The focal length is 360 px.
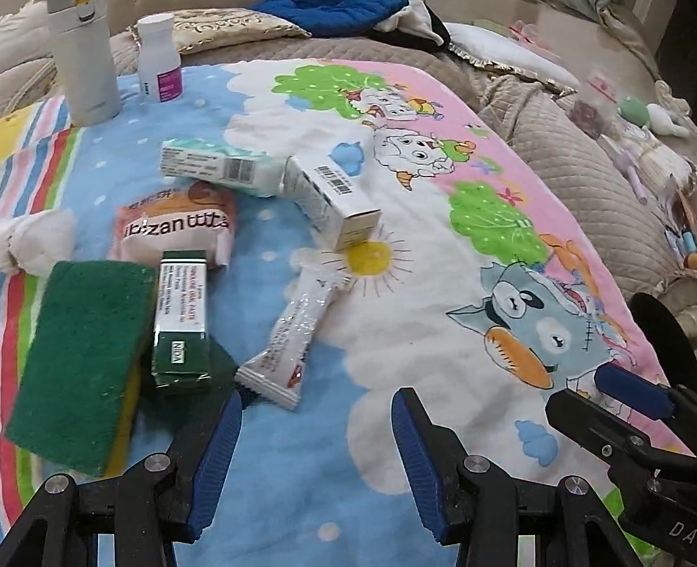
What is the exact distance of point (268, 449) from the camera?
0.144m

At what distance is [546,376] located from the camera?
0.642ft

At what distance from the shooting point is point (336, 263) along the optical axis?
0.219m

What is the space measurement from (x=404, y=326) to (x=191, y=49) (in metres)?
0.898

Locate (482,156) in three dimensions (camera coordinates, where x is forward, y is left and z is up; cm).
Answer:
(34.2, -14.4, 13.5)

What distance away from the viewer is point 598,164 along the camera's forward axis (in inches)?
31.11

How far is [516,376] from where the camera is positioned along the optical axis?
190mm

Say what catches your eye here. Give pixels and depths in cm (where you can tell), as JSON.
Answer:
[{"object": "clear torn wrapper", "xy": [293, 333]}, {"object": "crumpled tissue", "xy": [24, 240], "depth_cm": 14.3}, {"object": "sponge", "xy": [85, 350], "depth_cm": 12.0}, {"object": "dark green carton", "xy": [181, 321], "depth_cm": 14.2}, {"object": "cartoon blanket", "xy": [436, 258], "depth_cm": 23.9}]

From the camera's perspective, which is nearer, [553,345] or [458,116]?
[553,345]

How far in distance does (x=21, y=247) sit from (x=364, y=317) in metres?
0.214

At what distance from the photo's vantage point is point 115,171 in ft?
0.758

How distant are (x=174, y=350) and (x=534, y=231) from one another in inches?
11.59

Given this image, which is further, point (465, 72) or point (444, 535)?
point (465, 72)

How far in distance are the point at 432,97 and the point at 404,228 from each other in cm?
27.8

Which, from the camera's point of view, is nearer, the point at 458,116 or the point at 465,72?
the point at 458,116

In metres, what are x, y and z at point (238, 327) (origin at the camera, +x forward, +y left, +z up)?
(0.179, 0.058, -0.023)

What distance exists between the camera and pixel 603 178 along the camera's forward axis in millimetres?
757

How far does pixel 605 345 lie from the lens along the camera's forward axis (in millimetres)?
203
